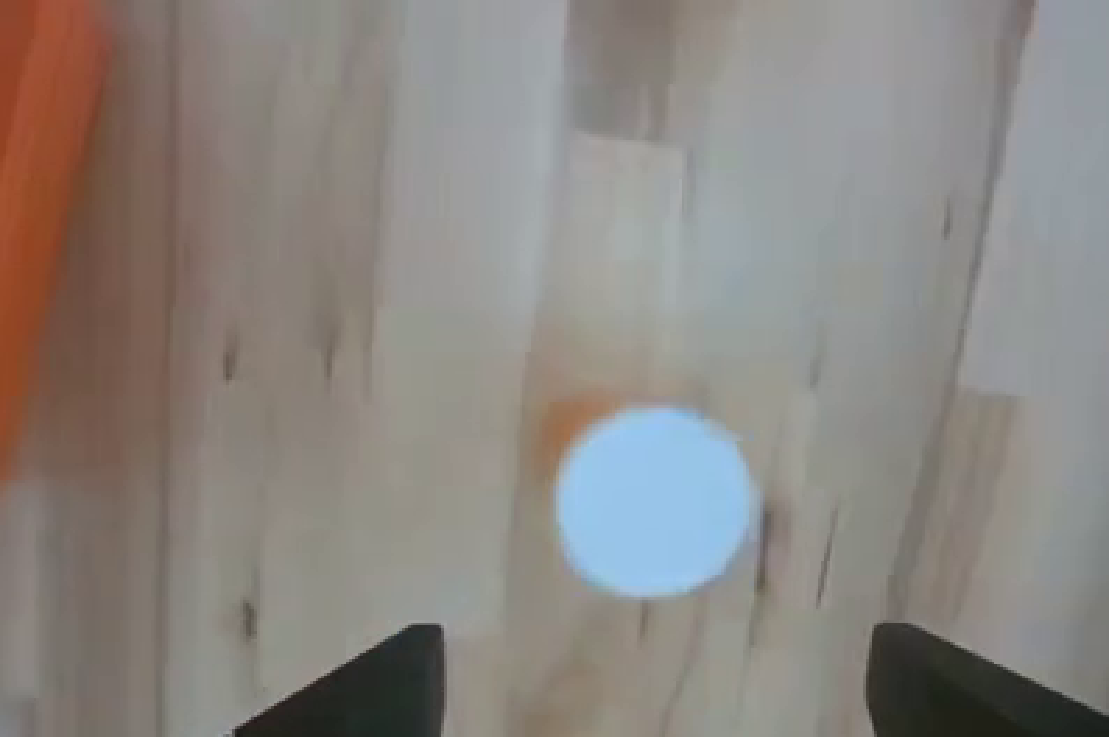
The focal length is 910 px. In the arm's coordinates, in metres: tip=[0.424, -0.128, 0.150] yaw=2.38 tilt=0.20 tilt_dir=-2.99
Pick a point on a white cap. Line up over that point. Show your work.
White cap: pixel (655, 473)
Spot straight below the gripper: (567, 502)
Gap right in the picture ≈ 0.019 m
Gap up in the picture ≈ 0.006 m
Picture right, in the arm's axes = (cos(yaw), sin(yaw)) = (cos(2.38), sin(2.38)) = (-0.724, 0.690)
Picture up, in the arm's axes = (-sin(yaw), cos(yaw)) = (-0.690, -0.724)
Move = gap right · picture right + gap up · picture up = 0.019 · (-0.724, 0.690) + 0.006 · (-0.690, -0.724) = (-0.018, 0.009) m
New position = tip + move = (0.424, -0.128) + (-0.018, 0.009) = (0.406, -0.119) m
Distance to move = √((-0.018)² + 0.009²) = 0.02012 m
Already lined up (within 0.02 m)? 0.02012 ≥ 0.02, so no
